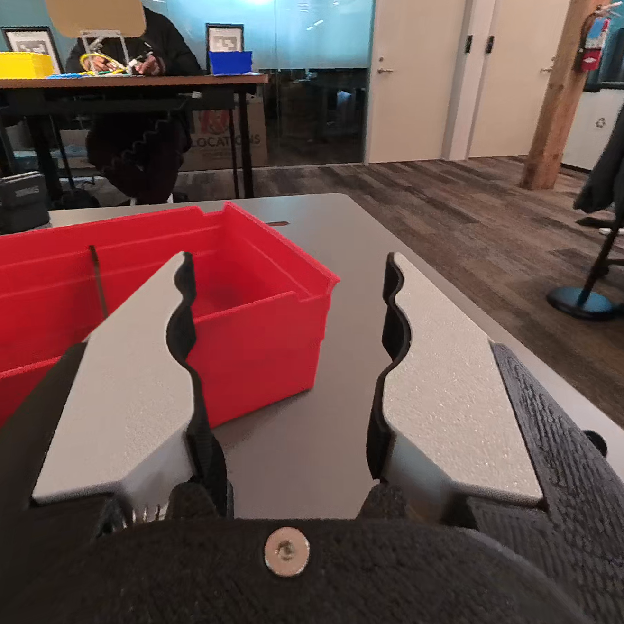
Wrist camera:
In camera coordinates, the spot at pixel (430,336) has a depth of nine centimetres.
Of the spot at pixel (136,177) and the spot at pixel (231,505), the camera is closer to the spot at pixel (231,505).
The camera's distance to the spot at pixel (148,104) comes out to one hundred fifty-four centimetres.
